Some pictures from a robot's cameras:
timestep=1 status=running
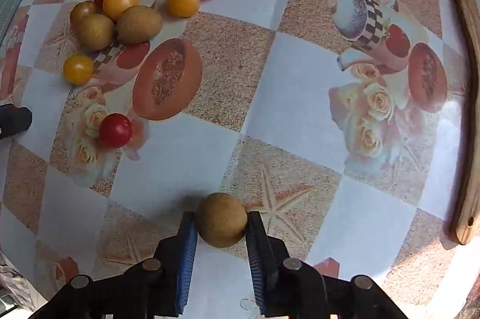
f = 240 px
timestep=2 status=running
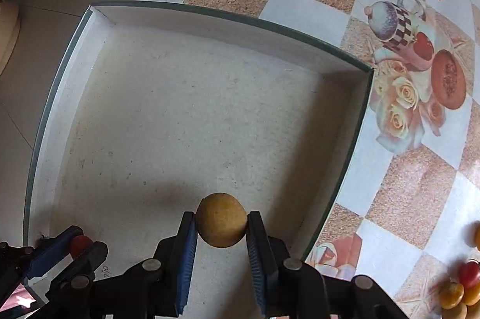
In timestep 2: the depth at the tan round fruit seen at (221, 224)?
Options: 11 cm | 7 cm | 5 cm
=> 11 cm
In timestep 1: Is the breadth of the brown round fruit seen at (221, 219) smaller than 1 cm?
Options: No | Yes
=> No
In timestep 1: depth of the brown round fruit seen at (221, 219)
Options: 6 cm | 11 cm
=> 11 cm
